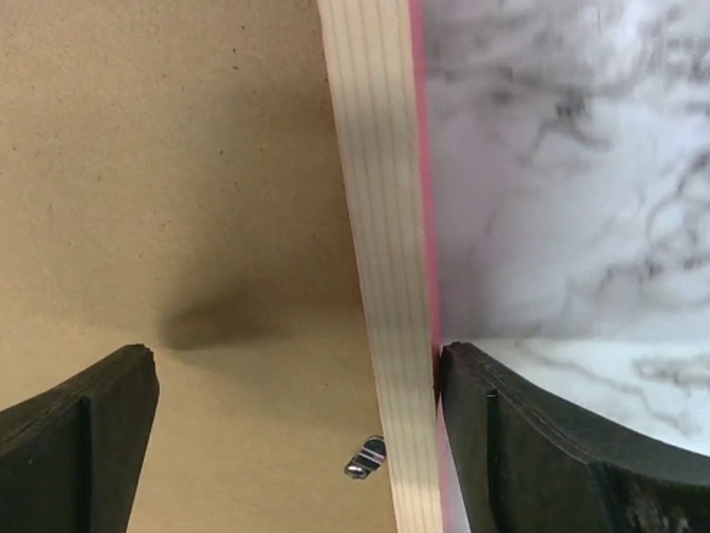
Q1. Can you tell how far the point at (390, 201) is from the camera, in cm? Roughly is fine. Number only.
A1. 12

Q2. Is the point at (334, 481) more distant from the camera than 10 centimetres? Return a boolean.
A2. True

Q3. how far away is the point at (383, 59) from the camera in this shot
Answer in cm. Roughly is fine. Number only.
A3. 10

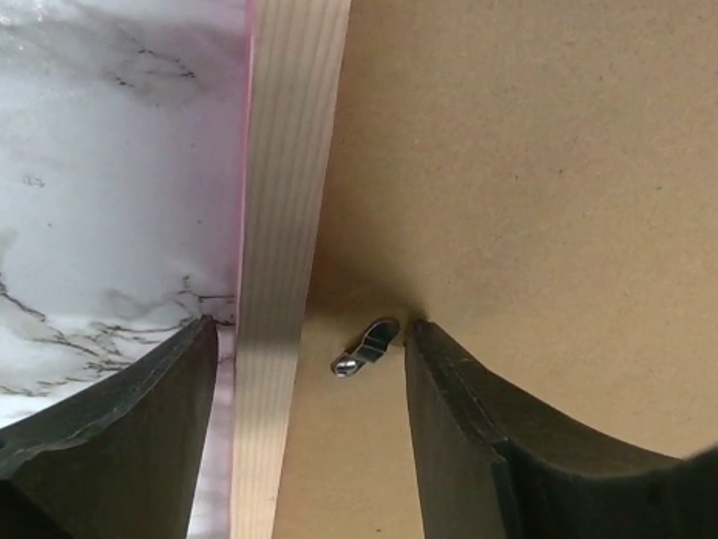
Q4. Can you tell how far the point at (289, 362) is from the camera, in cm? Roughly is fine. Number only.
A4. 15

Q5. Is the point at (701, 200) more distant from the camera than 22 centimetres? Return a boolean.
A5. False

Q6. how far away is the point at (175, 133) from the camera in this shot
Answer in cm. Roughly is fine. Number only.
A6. 12

